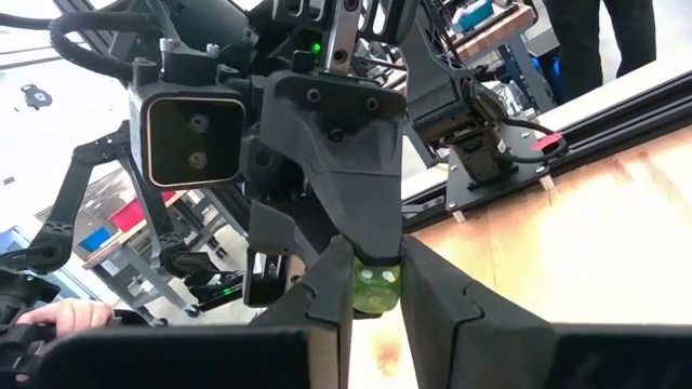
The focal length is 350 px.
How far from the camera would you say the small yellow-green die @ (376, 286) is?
About 97 millimeters.
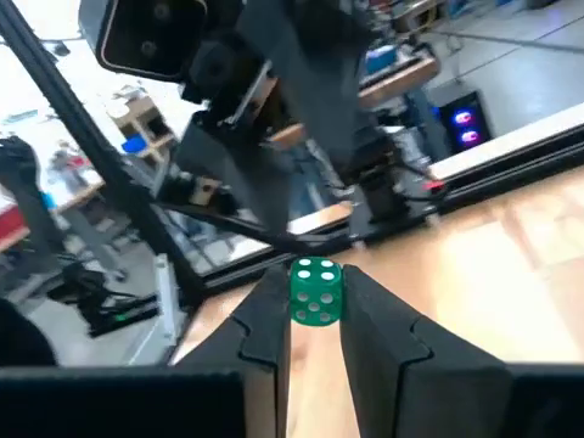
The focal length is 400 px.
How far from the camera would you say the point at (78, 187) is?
About 3831 millimeters.
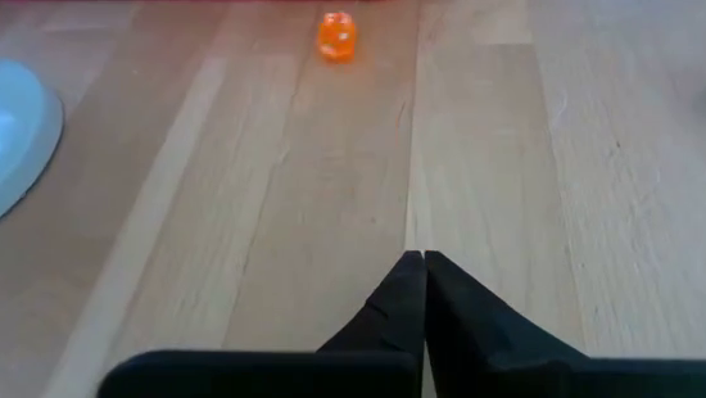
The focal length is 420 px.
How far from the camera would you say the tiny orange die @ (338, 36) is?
About 176 millimeters.
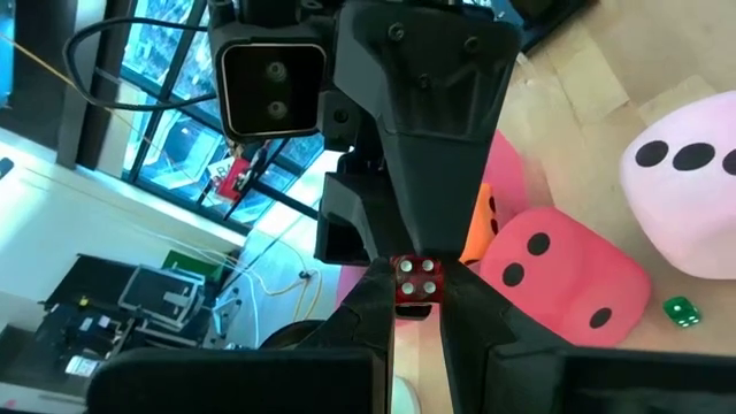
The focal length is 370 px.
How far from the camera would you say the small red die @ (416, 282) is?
About 108 millimeters.
